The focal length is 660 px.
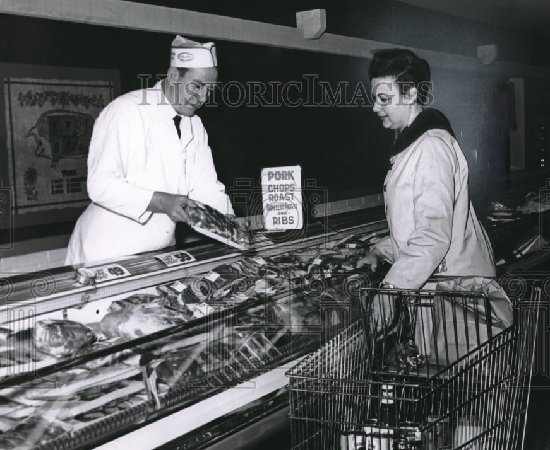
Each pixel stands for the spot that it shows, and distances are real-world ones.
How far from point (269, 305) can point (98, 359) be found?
0.96m

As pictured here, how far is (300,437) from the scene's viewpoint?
2.58m

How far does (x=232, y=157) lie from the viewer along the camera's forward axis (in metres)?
3.35

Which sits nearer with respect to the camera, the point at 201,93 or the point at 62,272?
the point at 62,272

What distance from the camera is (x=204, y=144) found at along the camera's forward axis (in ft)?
10.5

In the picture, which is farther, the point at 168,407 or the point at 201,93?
the point at 201,93

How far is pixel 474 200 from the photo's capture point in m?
4.61

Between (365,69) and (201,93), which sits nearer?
(201,93)

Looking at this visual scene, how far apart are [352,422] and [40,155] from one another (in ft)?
5.11

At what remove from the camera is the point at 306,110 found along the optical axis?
144 inches

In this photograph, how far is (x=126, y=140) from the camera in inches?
113

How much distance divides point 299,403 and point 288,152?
1.42 metres

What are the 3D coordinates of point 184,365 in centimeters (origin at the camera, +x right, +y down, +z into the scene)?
(-36, 57, 267)

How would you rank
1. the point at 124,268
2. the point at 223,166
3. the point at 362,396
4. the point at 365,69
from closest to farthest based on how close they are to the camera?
the point at 362,396, the point at 124,268, the point at 223,166, the point at 365,69

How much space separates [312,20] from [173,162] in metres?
1.21

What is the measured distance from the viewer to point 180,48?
2991mm

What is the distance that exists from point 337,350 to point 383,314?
11.4 inches

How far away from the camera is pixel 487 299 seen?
2.56 metres

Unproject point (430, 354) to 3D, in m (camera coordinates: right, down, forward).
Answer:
(0.67, 0.55, 2.82)

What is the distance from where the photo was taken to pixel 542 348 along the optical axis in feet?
13.3

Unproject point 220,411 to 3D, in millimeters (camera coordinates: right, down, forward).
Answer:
(-228, 782, 2764)

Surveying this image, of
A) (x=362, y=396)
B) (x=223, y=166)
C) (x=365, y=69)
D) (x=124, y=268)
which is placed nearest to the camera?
(x=362, y=396)

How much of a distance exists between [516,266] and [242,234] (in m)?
2.16
